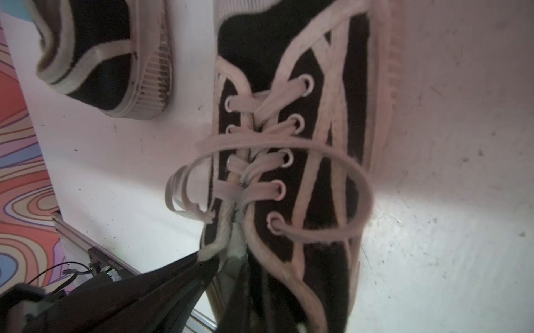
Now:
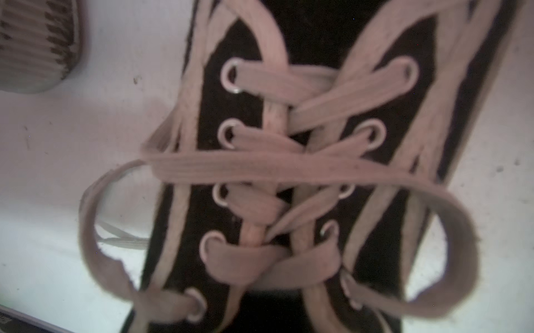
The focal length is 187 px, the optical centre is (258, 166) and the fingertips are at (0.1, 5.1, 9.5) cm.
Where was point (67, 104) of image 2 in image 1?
[164, 125]
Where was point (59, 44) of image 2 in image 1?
[162, 92]
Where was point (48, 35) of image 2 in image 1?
[158, 88]
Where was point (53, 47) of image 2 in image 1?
[160, 94]
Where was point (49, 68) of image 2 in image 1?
[157, 105]
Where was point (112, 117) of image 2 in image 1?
[187, 131]
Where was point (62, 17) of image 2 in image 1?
[165, 78]
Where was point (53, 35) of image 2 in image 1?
[160, 88]
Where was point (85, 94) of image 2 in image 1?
[173, 118]
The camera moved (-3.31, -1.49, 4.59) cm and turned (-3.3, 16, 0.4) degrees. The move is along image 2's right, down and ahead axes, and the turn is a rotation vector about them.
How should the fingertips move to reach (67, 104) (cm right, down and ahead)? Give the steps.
Same point in image 1: (164, 125)
Lens distortion: small, but non-square pixels can throw off triangulation
Depth ≈ 12.3 cm
Right of the camera ≈ -12.6 cm
Down from the camera ≈ -3.8 cm
Offset = (right, down, depth) - fingertips = (-12.6, -3.8, 12.3) - (0.1, 5.1, 9.5) = (-12.7, -8.9, 2.8) cm
Would the fingertips close on that exact spot? no
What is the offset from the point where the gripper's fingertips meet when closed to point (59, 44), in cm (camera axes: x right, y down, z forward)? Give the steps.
Same point in image 1: (162, 92)
Lens distortion: small, but non-square pixels can throw off triangulation
Depth ≈ 10.2 cm
Right of the camera ≈ -10.9 cm
Down from the camera ≈ -6.2 cm
Offset = (right, down, depth) - fingertips = (-10.9, -6.2, 10.2) - (0.1, 5.1, 9.5) = (-11.0, -11.3, 0.7) cm
Would the fingertips close on that exact spot? no
